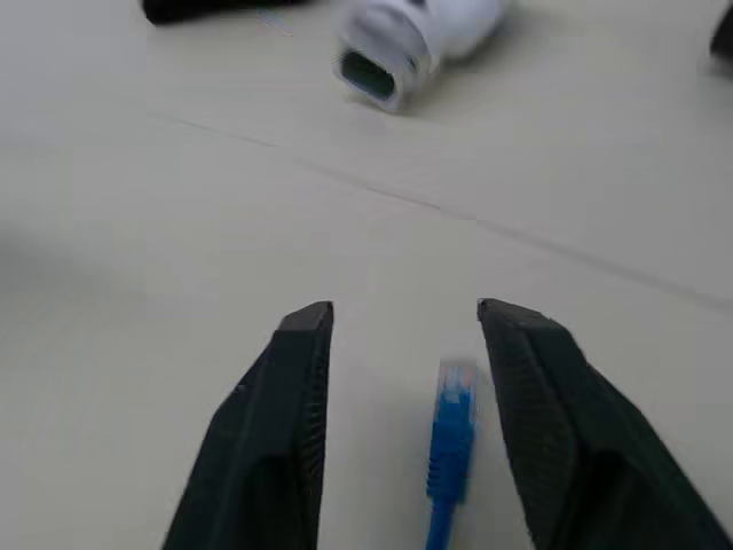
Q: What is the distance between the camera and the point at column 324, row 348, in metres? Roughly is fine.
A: 0.08 m
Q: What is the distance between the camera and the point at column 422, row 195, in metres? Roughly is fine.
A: 0.19 m
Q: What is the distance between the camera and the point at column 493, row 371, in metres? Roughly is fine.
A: 0.09 m
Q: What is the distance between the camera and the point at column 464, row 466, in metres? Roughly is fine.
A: 0.11 m
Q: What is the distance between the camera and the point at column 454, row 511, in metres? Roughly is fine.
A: 0.11 m
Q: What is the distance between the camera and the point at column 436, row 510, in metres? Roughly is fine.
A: 0.11 m
